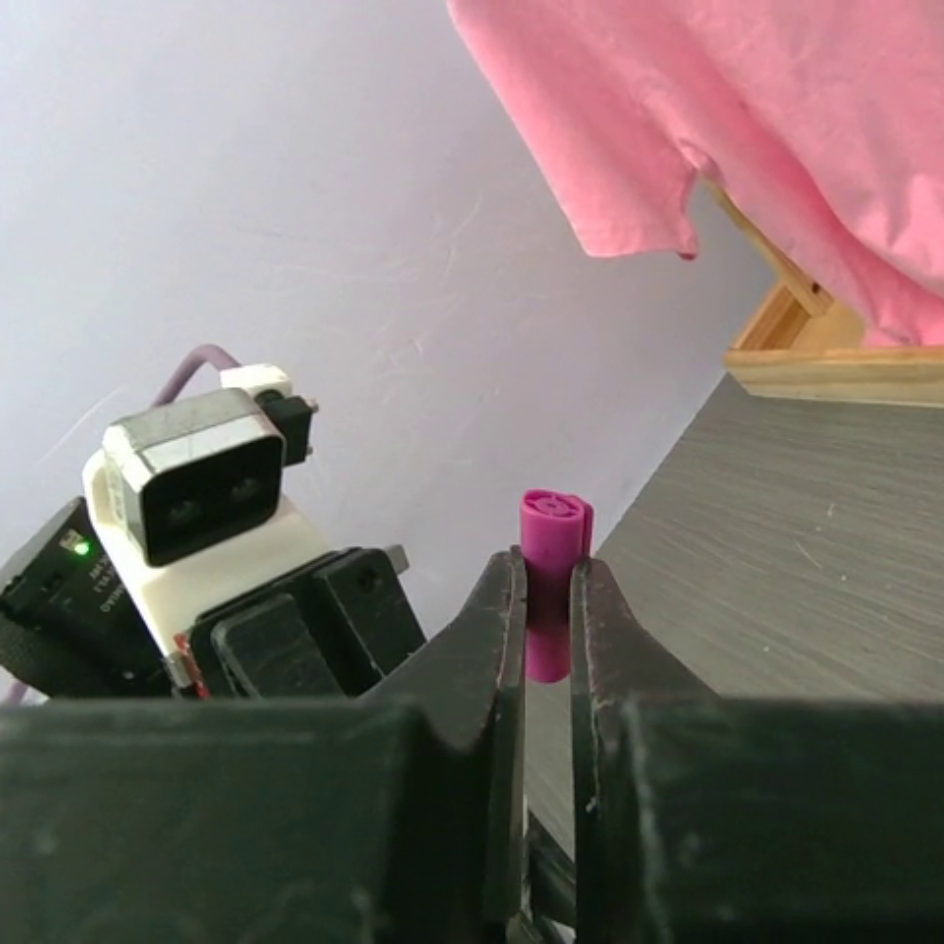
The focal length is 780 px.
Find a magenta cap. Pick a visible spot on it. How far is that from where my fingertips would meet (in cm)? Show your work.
Where the fingertips would meet: pixel (550, 573), depth ~ 14.9 cm
Magenta cap: pixel (557, 522), depth ~ 13.4 cm
Forward = object depth - fingertip depth = 13.4 - 14.9 = -1.5 cm
Right of the fingertips ~ 0.1 cm
Down from the fingertips ~ -1.1 cm
Distance = sqrt(forward**2 + right**2 + down**2) = sqrt((-1.5)**2 + 0.1**2 + (-1.1)**2) = 1.9 cm
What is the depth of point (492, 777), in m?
0.068
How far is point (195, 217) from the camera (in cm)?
64.8
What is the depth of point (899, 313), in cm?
55.5
